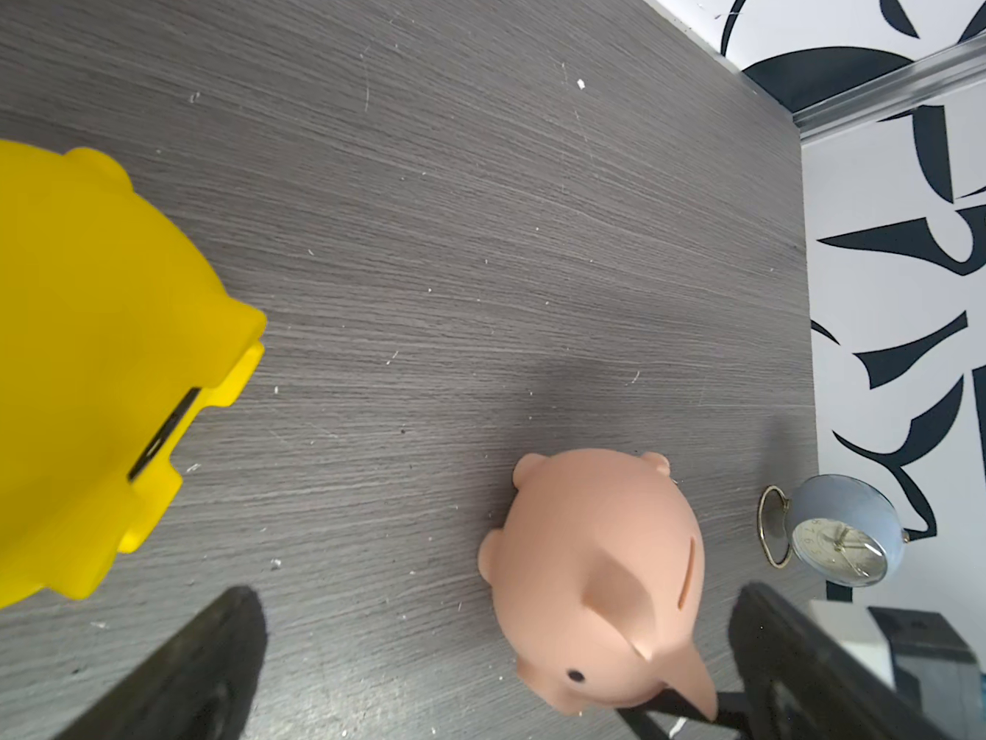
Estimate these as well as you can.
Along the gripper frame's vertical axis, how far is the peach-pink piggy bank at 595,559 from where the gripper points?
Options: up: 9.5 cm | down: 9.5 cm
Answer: down: 9.5 cm
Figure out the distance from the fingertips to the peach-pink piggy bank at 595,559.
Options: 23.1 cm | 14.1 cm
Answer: 14.1 cm
